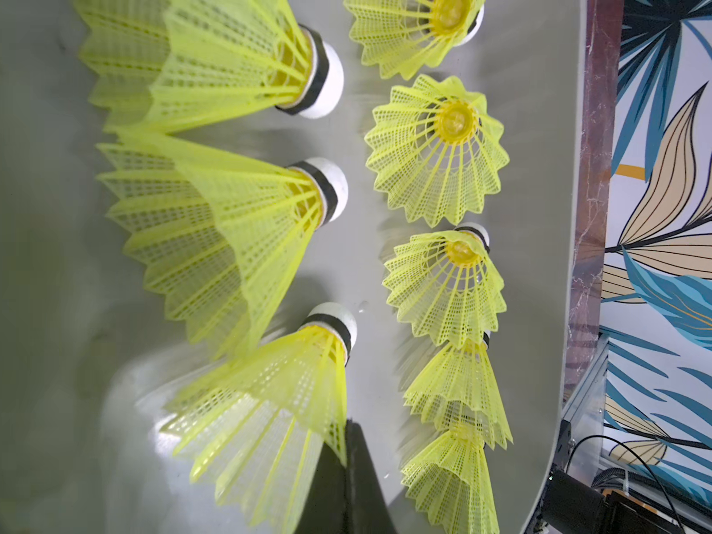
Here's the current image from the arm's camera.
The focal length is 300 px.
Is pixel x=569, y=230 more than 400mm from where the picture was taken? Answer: nope
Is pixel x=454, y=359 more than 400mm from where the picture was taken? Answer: nope
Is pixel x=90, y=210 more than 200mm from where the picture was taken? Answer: nope
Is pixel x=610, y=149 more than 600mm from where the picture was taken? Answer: nope
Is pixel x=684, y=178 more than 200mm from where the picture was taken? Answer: yep
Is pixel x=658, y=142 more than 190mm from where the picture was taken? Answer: yep
